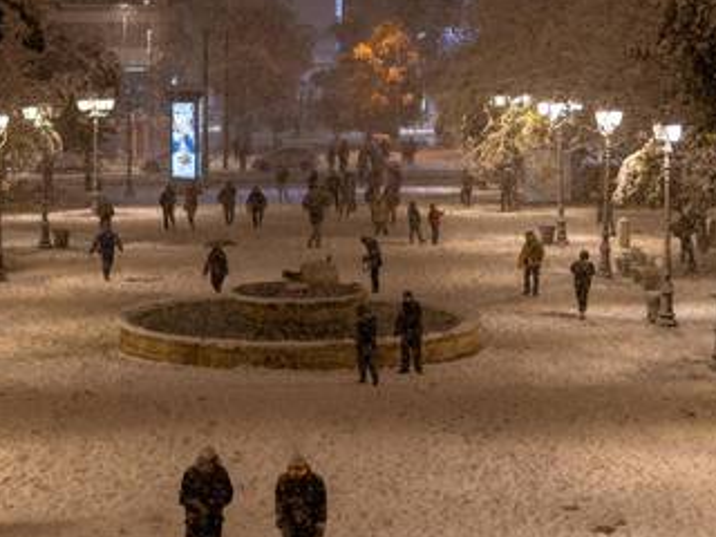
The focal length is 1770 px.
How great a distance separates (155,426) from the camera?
74.8 feet

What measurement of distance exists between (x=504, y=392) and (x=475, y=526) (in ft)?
27.1

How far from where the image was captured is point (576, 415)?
945 inches

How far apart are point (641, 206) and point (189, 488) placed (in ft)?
171

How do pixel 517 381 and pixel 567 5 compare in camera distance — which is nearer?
pixel 517 381

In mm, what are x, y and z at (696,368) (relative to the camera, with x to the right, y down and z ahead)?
(5375, 1575, 28295)

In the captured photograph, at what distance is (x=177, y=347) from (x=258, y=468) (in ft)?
27.0

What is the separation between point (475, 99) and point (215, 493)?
54589 millimetres

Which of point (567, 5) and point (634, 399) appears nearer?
point (634, 399)

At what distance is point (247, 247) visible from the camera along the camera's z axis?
155 feet

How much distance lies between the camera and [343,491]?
19.0m

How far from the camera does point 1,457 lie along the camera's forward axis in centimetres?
2090

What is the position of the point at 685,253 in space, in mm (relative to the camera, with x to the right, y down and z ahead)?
(8146, -367, 44226)

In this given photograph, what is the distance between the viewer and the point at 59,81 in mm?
62494

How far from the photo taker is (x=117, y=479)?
1959 centimetres

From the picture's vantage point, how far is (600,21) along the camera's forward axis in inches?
2120

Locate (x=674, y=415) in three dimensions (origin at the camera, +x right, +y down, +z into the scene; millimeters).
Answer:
(4285, 1980, 24171)

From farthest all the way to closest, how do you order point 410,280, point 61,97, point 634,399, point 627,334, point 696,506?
point 61,97 > point 410,280 > point 627,334 > point 634,399 > point 696,506

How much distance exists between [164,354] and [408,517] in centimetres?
1113

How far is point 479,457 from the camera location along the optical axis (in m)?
21.0

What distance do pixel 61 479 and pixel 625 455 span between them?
22.0 feet

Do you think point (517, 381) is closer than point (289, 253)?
Yes

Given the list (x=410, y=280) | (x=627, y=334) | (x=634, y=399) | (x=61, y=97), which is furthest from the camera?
(x=61, y=97)
